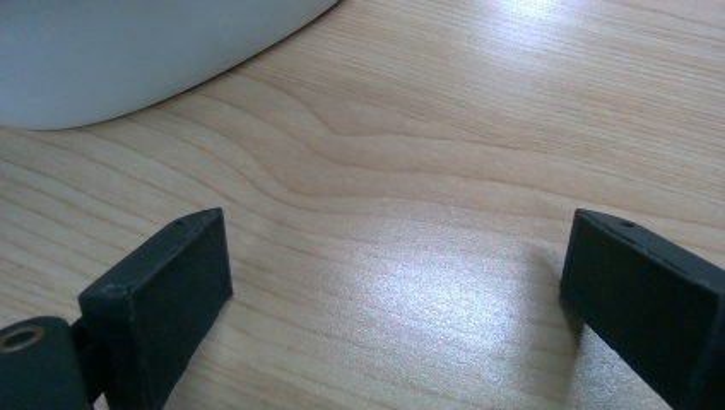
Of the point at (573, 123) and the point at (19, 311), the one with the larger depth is the point at (573, 123).
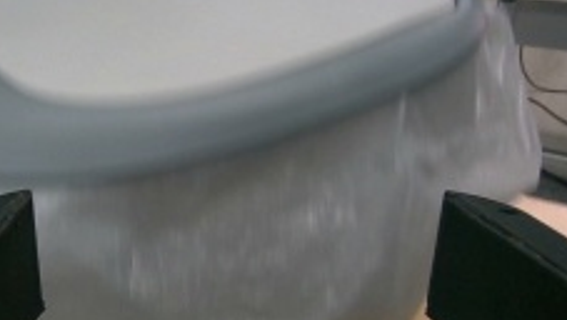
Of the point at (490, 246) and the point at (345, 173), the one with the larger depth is the point at (345, 173).
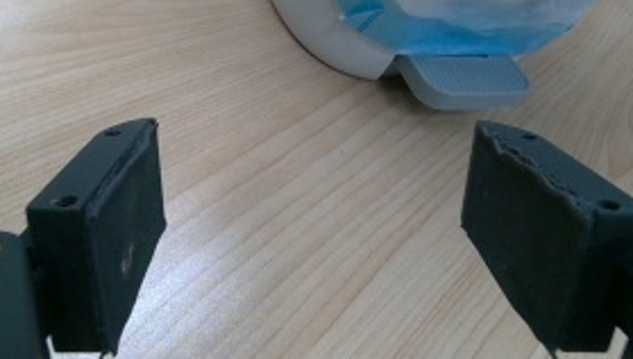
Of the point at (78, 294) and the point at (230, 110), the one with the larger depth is the point at (230, 110).
